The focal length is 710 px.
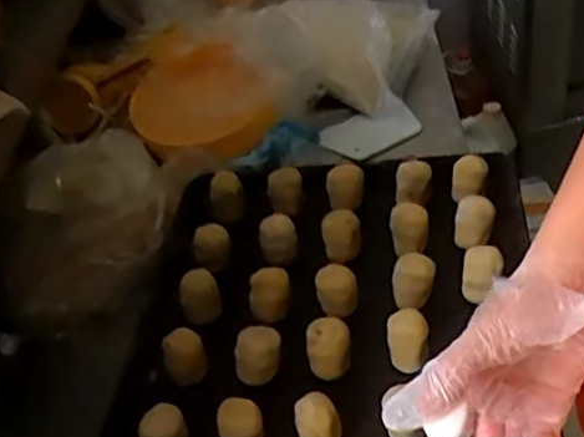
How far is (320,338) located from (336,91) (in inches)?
20.53

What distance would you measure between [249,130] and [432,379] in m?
0.643

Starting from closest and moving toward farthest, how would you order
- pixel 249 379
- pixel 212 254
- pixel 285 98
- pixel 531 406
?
pixel 531 406 < pixel 249 379 < pixel 212 254 < pixel 285 98

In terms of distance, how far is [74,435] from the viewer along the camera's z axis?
0.831m

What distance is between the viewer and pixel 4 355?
855 mm

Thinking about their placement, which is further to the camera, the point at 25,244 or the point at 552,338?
the point at 25,244

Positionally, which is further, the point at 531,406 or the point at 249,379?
the point at 249,379

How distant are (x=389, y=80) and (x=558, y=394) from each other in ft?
2.433

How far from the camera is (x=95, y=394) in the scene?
872 mm

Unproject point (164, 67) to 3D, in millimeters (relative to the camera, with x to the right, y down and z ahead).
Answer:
(-172, -206, 1066)

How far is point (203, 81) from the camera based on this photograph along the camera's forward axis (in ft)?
3.357

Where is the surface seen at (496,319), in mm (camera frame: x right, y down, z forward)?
(114, 56, 383)

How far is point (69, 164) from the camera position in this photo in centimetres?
93.5

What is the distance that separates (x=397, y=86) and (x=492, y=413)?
733 millimetres

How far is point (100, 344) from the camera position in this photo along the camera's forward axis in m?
0.878

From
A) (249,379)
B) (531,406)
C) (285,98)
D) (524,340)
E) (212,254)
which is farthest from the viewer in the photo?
(285,98)

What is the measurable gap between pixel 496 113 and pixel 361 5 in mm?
813

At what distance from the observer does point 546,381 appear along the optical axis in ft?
1.375

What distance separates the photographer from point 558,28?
62.99 inches

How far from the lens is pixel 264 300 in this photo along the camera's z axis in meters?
0.726

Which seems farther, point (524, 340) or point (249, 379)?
point (249, 379)

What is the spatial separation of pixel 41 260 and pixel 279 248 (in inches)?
10.72

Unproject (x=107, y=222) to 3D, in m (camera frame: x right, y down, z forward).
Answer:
(-0.209, 0.008, 0.865)
